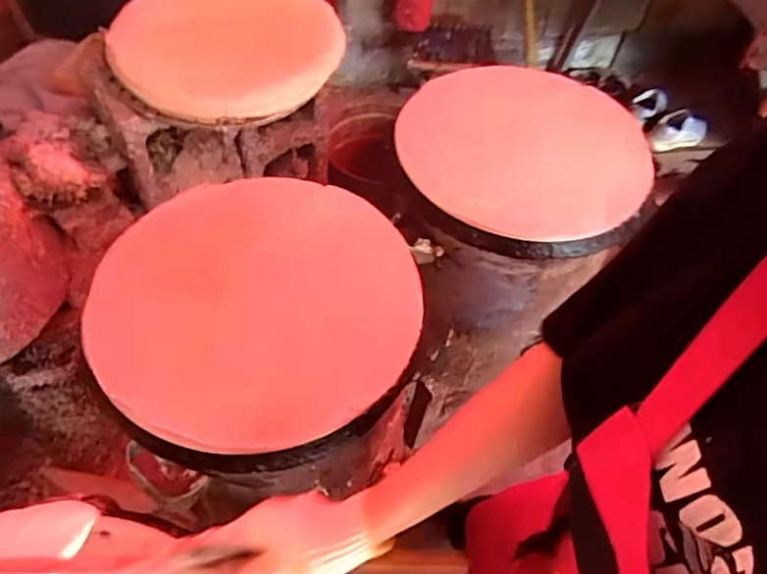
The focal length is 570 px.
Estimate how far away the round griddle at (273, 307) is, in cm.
67.0
